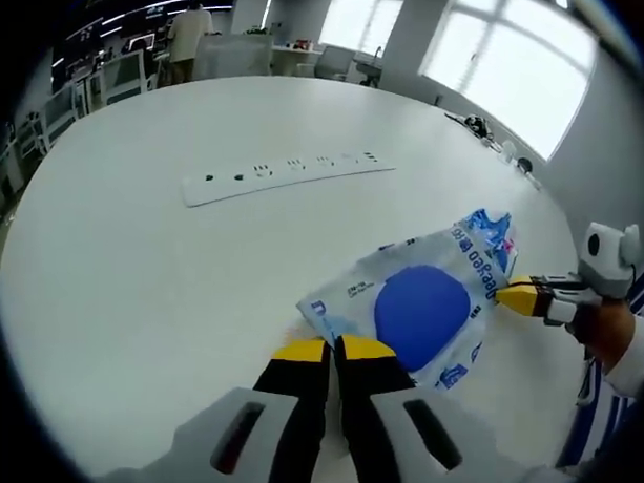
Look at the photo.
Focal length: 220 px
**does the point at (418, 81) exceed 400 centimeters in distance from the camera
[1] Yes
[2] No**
[2]

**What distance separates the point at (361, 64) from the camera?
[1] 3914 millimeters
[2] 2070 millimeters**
[2]

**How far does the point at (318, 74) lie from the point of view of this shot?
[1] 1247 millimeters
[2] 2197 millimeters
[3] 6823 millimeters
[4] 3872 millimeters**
[2]

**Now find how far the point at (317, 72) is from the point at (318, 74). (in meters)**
0.023 meters

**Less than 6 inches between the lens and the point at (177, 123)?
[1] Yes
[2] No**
[2]

